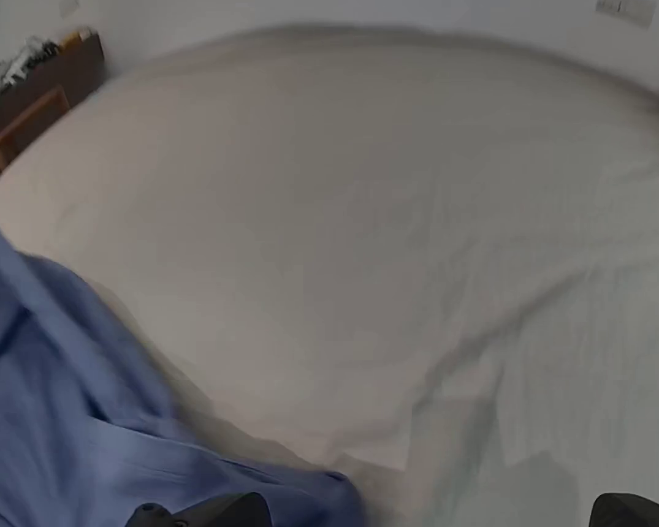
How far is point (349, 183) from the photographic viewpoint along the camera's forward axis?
0.354 metres

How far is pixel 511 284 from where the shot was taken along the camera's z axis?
240 mm

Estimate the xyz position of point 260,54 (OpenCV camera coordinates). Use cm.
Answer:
(-21.5, -55.6, 84.1)

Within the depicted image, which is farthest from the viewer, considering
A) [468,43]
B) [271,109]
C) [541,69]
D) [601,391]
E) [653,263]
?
[468,43]

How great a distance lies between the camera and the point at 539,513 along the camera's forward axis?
0.129m

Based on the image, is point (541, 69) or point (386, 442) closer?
point (386, 442)

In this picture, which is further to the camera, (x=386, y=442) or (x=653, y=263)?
(x=653, y=263)

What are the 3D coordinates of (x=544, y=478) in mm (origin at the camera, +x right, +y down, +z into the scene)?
(117, 120, 142)

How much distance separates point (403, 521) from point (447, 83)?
64.1 centimetres

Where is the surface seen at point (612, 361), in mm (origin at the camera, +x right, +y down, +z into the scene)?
(198, 62, 181)

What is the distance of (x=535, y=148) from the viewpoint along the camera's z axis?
0.383m

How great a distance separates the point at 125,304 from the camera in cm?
29.1

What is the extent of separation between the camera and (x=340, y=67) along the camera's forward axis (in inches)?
25.96

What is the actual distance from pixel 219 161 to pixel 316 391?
1.094 ft

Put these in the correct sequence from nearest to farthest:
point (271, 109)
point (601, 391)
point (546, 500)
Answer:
point (546, 500), point (601, 391), point (271, 109)

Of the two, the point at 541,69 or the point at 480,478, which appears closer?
the point at 480,478

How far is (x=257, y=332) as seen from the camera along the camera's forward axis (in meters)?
0.245

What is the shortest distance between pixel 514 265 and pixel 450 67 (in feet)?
1.848

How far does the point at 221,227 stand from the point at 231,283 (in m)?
0.078

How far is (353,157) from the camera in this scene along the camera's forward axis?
389 mm

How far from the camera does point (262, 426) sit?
7.76 inches

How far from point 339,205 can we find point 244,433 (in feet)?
0.702

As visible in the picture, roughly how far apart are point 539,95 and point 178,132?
62.3cm
